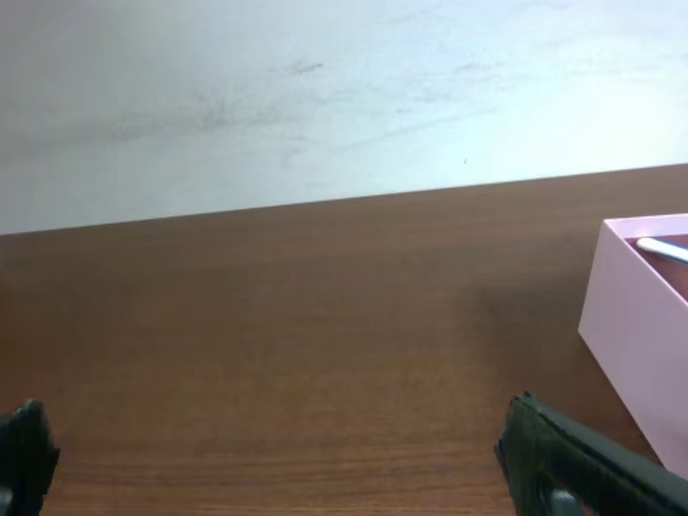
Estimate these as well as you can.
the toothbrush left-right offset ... right by 251 mm
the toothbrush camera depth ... 286 mm
